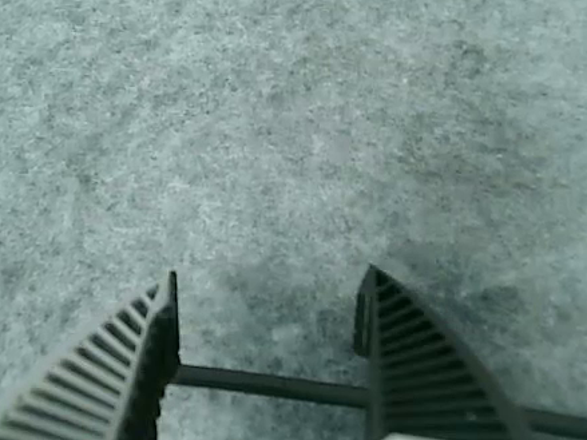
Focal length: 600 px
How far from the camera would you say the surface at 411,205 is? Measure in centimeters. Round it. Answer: The camera is 18 cm from the surface at 411,205.
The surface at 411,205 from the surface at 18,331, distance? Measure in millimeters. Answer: Close to 119 mm.
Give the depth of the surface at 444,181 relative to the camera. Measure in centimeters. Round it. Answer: About 18 cm from the camera.
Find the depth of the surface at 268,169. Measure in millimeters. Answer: Around 184 mm.
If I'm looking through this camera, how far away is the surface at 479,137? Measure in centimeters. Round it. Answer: It's about 19 cm away.
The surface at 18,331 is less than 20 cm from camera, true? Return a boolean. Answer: True
